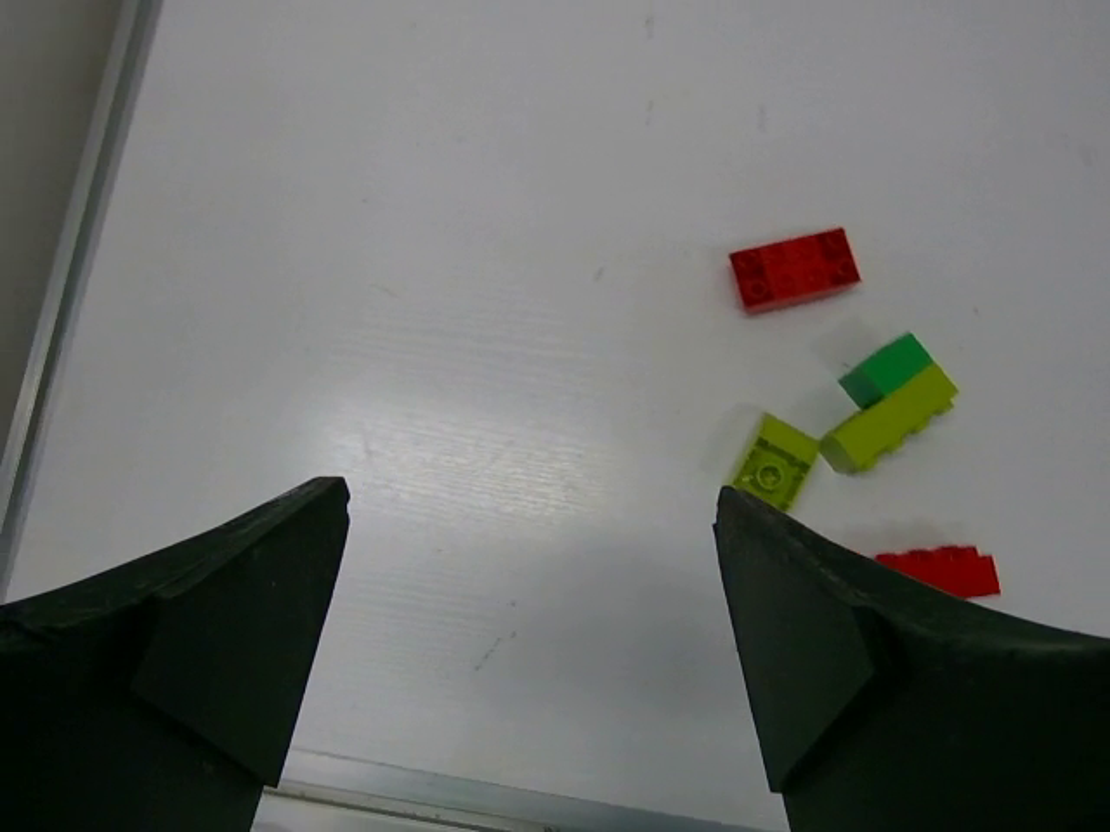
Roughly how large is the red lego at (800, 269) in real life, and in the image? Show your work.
Physical size ≈ 6.2 cm
Opposite edges: (738, 284), (853, 257)
Apparent size = √((853 - 738)² + (284 - 257)²) = 118 px
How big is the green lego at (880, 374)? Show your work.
Physical size ≈ 4.1 cm
Opposite edges: (850, 396), (921, 346)
Apparent size = √((921 - 850)² + (396 - 346)²) = 87 px
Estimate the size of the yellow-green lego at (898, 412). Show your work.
Physical size ≈ 6.9 cm
Opposite edges: (831, 463), (948, 376)
Apparent size = √((948 - 831)² + (463 - 376)²) = 146 px
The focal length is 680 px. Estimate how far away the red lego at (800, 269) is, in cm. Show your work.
Depth = focal length × physical size / apparent size = 680 × 6.2 / 118 = 35.7 cm
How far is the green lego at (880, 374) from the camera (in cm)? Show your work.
Depth = focal length × physical size / apparent size = 680 × 4.1 / 87 = 32.0 cm
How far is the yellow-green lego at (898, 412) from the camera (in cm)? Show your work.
Depth = focal length × physical size / apparent size = 680 × 6.9 / 146 = 32.1 cm
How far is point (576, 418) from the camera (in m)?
0.36
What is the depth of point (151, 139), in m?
0.40
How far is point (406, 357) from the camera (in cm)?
37.3
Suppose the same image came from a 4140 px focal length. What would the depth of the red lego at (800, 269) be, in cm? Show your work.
Depth = focal length × physical size / apparent size = 4140 × 6.2 / 118 = 217.5 cm
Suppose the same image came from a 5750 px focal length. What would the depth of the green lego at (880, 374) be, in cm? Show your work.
Depth = focal length × physical size / apparent size = 5750 × 4.1 / 87 = 271.0 cm
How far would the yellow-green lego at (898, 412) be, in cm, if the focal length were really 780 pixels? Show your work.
Depth = focal length × physical size / apparent size = 780 × 6.9 / 146 = 36.9 cm
